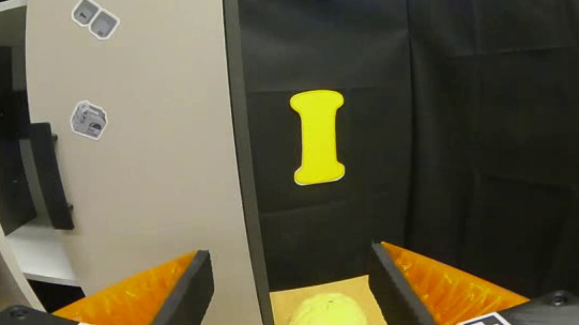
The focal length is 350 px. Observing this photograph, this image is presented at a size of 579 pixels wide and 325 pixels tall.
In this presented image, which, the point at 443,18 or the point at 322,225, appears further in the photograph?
the point at 322,225

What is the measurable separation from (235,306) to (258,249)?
0.370 feet

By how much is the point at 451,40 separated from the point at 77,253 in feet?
3.577

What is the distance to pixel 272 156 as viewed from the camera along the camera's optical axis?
3.374 feet

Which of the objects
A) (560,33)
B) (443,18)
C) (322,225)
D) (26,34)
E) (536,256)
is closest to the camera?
(26,34)

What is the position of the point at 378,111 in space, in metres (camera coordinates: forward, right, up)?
(1.085, 0.291, 0.181)

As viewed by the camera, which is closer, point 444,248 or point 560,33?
point 560,33

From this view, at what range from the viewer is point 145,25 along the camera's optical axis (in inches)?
12.78

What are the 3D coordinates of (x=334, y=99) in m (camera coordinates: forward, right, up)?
(1.041, 0.141, 0.217)

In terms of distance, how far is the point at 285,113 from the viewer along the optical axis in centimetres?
101.1

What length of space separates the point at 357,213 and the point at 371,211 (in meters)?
0.053

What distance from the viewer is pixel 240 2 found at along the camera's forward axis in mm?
896

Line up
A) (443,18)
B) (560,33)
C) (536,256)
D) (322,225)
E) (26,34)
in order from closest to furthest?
(26,34), (560,33), (536,256), (443,18), (322,225)

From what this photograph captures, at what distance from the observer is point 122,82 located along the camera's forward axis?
0.336 meters

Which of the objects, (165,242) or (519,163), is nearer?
(165,242)

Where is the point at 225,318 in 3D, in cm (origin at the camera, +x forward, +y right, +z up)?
(44.3, -8.7, -25.7)

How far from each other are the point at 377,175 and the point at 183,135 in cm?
88.0

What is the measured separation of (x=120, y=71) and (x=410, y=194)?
3.564 feet

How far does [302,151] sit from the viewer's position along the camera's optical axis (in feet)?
3.448

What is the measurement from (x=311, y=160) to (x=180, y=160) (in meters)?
0.721

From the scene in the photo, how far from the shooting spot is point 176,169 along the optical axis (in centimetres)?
37.1

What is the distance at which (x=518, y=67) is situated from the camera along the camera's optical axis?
723mm

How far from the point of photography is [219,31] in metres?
0.341
